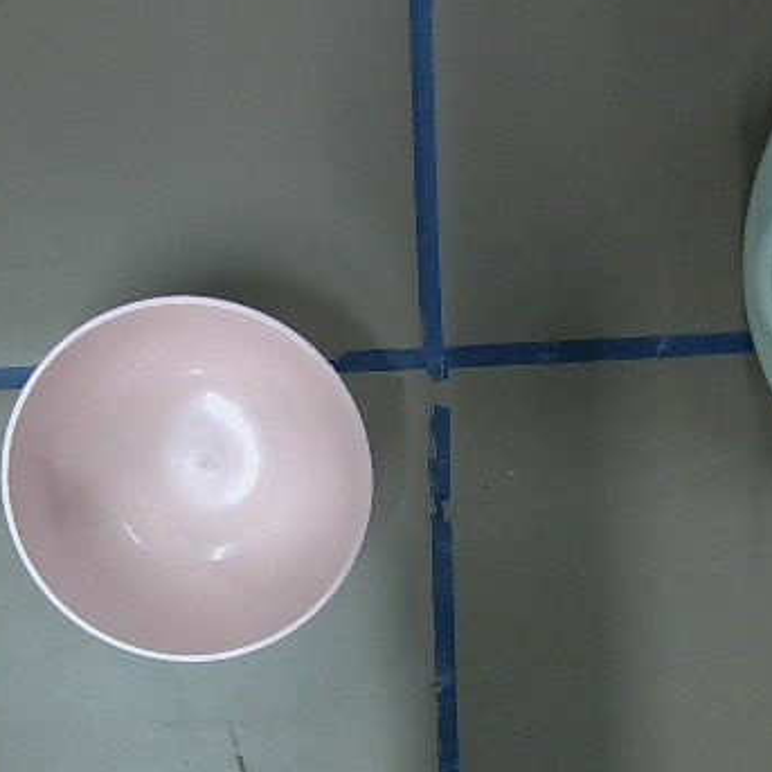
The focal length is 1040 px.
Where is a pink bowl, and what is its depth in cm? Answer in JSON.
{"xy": [190, 469], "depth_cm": 48.0}
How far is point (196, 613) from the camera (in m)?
0.462
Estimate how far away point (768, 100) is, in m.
0.462
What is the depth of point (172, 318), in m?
0.423
